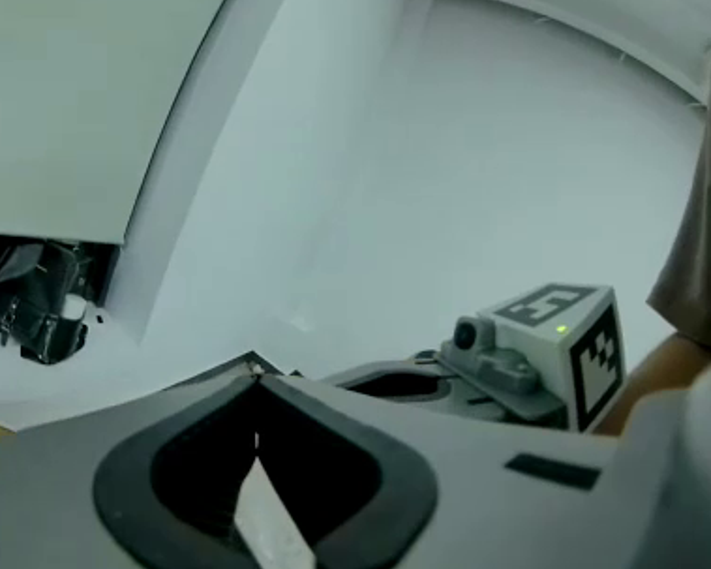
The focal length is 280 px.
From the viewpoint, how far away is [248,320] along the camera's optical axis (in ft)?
4.591

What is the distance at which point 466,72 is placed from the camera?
4.637ft

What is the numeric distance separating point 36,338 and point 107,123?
58.7 centimetres

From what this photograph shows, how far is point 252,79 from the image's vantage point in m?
0.609

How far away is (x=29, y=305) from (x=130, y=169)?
0.464 metres

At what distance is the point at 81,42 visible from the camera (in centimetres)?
27.0

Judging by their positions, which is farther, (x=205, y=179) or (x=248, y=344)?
(x=248, y=344)

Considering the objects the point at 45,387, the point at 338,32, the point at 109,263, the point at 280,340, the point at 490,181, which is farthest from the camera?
the point at 280,340

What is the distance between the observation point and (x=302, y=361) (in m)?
1.705

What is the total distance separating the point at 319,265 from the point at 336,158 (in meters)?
0.604

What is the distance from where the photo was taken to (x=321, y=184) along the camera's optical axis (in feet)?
4.548

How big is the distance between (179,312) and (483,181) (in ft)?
5.118

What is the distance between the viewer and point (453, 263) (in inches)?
60.60

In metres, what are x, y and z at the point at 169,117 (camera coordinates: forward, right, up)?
(0.625, -0.530, 0.504)

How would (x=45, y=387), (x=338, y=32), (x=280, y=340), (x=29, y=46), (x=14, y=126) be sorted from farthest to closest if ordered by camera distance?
(x=280, y=340)
(x=338, y=32)
(x=45, y=387)
(x=14, y=126)
(x=29, y=46)

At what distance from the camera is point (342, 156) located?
1455mm

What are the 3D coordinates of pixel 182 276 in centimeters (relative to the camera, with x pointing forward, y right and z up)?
(75.8, -52.0, 1.0)

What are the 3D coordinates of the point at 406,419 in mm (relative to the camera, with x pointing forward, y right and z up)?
(84, 16, -39)

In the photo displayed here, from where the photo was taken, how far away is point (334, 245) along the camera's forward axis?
1607 millimetres

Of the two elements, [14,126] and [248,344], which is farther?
[248,344]

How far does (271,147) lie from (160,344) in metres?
0.796

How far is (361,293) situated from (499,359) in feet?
4.745
